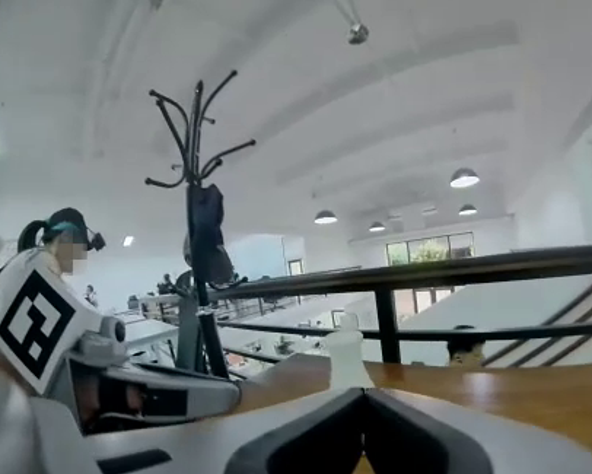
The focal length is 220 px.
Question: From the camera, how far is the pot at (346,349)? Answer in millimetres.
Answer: Roughly 280 millimetres.

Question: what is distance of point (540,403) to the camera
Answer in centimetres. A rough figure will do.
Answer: Point (540,403) sits about 16 centimetres away.

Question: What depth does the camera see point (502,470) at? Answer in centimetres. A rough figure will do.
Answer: I'd say 2 centimetres.

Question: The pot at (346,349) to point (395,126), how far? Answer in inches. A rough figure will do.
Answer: It's about 175 inches.

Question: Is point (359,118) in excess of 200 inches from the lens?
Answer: no

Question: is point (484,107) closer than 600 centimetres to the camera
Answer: yes

